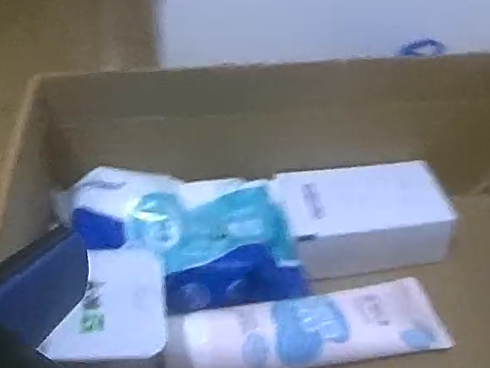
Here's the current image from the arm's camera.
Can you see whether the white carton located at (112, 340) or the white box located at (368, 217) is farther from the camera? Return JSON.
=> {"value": "white box"}
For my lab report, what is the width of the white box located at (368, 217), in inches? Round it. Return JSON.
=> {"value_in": 3}
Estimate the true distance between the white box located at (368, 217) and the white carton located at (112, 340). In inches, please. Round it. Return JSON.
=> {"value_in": 7}
